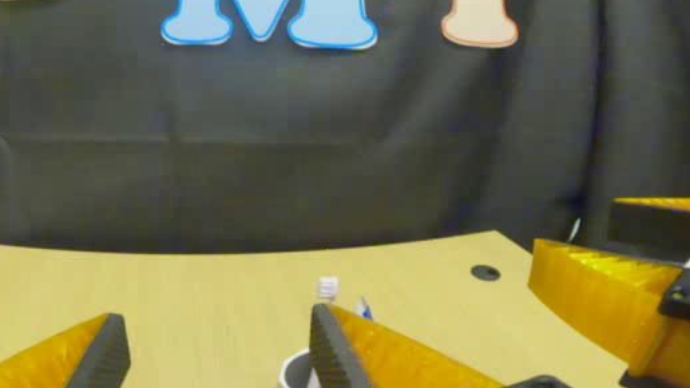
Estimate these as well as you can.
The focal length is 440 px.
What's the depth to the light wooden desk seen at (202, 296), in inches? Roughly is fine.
About 22in

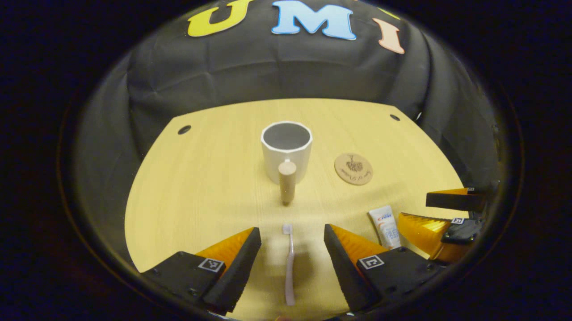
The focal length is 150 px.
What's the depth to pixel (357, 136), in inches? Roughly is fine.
About 16in

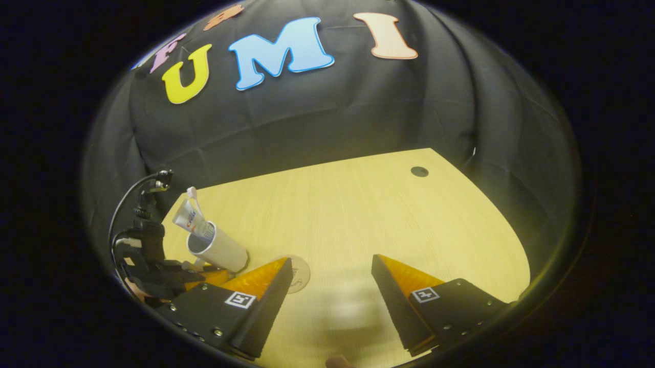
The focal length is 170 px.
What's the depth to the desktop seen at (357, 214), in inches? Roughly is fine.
About 13in

